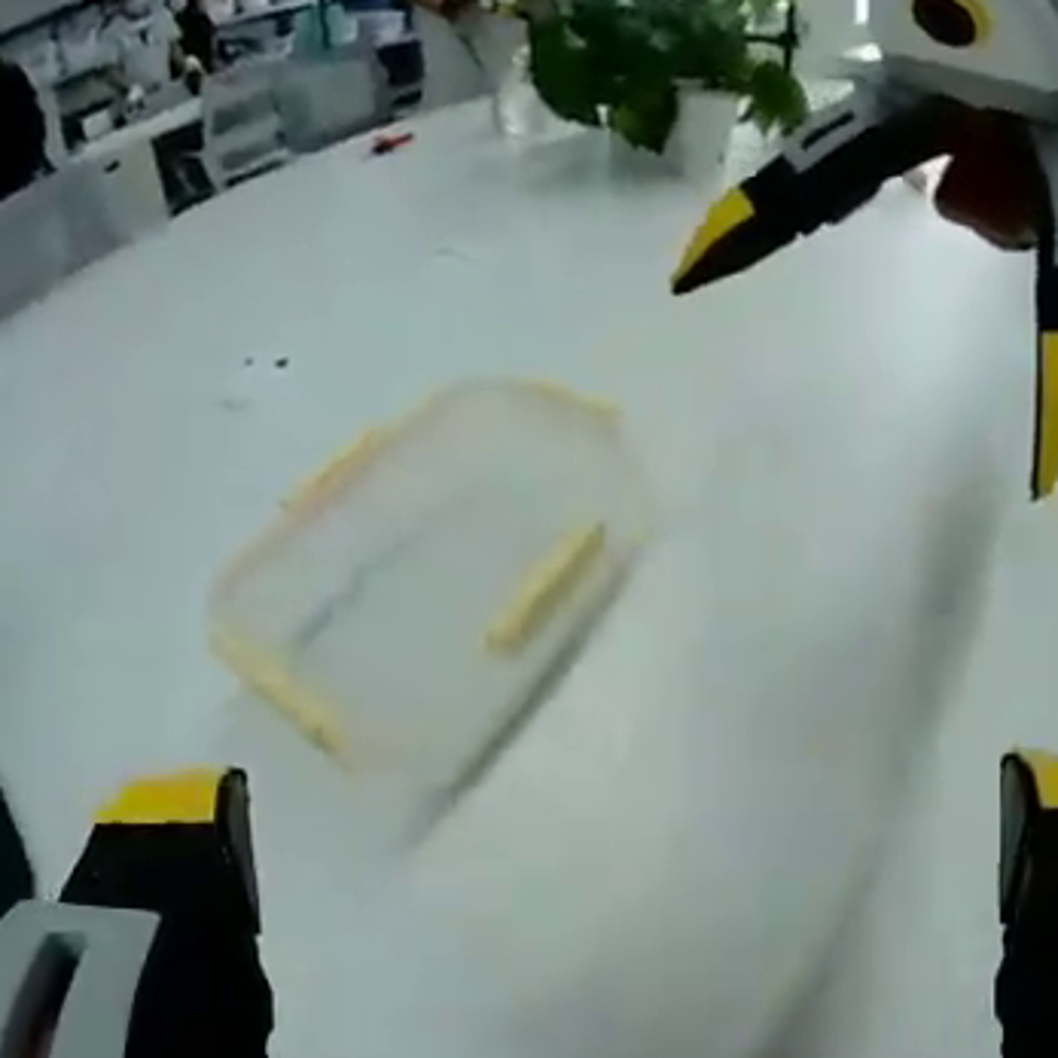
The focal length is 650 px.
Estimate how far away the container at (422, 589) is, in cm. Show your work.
Real size ≈ 13.4 cm
Opposite edges: (330, 463), (565, 662)
Size in the image = sqrt((565 - 330)^2 + (662 - 463)^2) = 308 px
Depth = focal length * real size / size in the image = 650 * 13.4 / 308 = 28.3 cm
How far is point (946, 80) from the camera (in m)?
0.176
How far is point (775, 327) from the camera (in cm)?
48.0
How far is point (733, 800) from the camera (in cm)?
22.5
